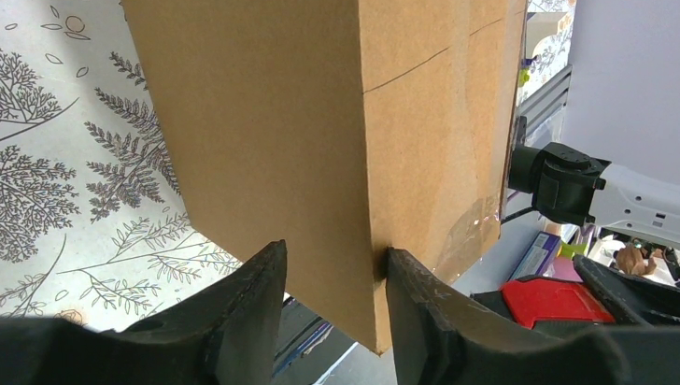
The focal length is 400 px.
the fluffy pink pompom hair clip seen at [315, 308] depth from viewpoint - No fluffy pink pompom hair clip in this image.
box (x, y) - [320, 118]
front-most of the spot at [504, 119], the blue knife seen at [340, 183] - Can't see any blue knife.
